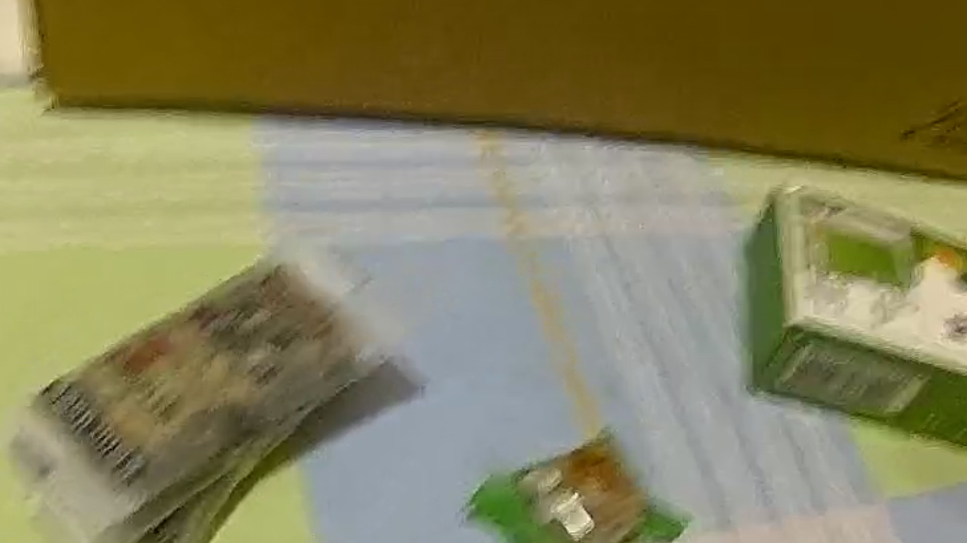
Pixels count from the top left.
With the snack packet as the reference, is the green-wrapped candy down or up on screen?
down
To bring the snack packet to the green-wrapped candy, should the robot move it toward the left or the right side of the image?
right
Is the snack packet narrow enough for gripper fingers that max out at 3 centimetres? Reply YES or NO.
NO
